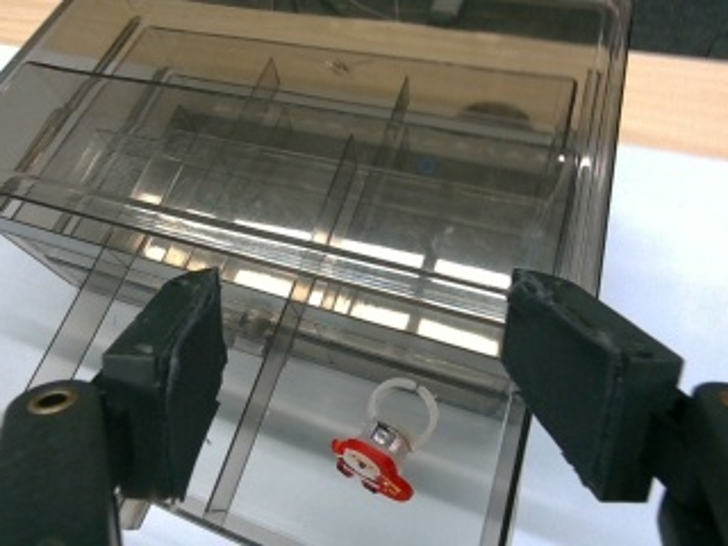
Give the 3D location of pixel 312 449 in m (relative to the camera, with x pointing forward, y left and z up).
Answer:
(0.216, 0.023, -0.077)

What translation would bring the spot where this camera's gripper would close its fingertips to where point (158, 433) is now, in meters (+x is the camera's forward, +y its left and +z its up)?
(-0.047, 0.027, -0.016)

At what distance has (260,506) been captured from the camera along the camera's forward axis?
20.7 cm

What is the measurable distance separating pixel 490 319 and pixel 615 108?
0.271 ft

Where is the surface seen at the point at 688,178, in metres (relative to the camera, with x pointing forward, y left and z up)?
(0.259, -0.161, 0.047)

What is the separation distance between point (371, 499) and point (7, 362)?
7.89 inches

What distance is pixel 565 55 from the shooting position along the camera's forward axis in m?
0.20

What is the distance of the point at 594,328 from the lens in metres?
0.08

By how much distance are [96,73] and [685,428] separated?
0.24 m

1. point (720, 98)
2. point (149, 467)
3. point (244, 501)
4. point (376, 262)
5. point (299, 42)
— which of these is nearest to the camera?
point (149, 467)

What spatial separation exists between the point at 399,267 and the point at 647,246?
0.542ft

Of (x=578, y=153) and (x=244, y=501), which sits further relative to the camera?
(x=244, y=501)

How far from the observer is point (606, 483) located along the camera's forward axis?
7.6cm

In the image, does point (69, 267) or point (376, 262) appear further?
point (69, 267)

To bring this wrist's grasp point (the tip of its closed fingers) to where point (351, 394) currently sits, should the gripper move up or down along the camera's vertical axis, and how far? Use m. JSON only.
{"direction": "down", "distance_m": 0.049}

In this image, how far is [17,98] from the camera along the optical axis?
0.19 metres

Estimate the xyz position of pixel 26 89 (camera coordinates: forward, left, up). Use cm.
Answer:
(18.9, 13.8, 7.5)

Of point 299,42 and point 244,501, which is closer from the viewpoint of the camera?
point 244,501

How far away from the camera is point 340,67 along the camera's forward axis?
24.0 cm

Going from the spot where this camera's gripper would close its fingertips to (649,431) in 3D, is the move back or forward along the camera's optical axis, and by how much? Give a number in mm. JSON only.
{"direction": "back", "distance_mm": 39}

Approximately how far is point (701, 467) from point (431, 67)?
0.20m

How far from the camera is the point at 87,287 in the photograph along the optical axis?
16.8 cm

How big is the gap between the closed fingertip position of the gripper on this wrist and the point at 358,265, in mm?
27

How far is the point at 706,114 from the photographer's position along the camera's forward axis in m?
0.30

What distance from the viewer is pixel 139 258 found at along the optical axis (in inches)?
6.68

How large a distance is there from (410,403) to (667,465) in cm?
15.6

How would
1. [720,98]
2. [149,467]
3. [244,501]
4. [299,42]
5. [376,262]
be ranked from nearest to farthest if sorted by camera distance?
[149,467]
[376,262]
[244,501]
[299,42]
[720,98]
